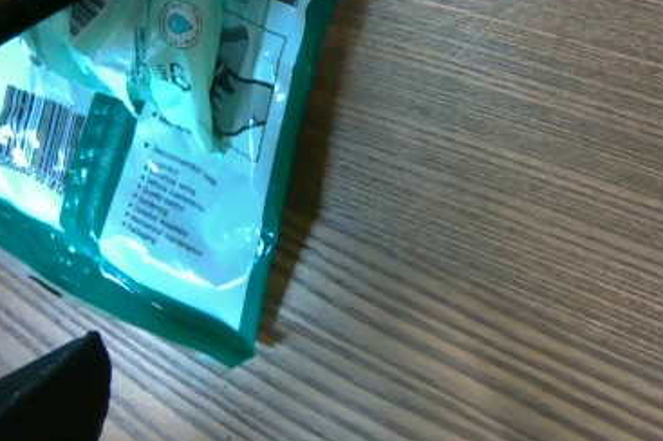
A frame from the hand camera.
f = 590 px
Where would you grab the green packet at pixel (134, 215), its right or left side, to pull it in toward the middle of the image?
Right

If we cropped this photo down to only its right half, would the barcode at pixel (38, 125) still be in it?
No

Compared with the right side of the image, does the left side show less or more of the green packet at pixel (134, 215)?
More

